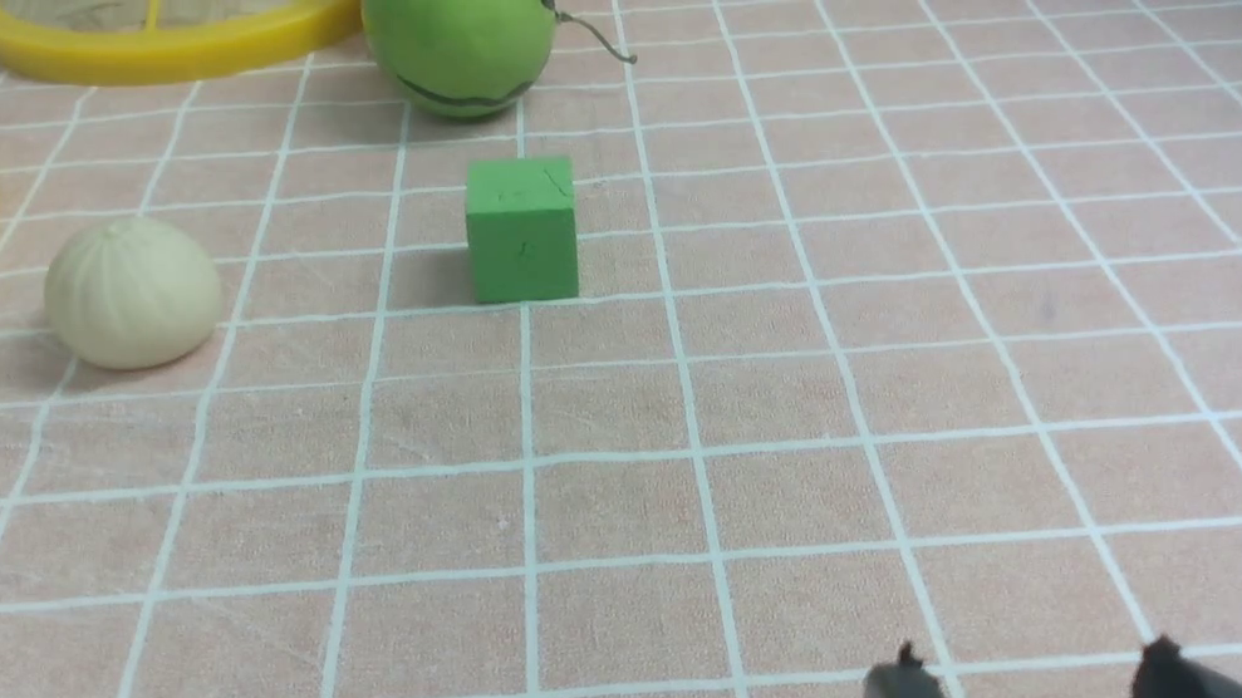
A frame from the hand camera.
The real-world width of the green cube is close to 3.5 centimeters.
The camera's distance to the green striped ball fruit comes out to 44.0 centimeters.
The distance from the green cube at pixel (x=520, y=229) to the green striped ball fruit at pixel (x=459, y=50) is 11.5 centimeters.
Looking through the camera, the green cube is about 36.6 centimeters away.
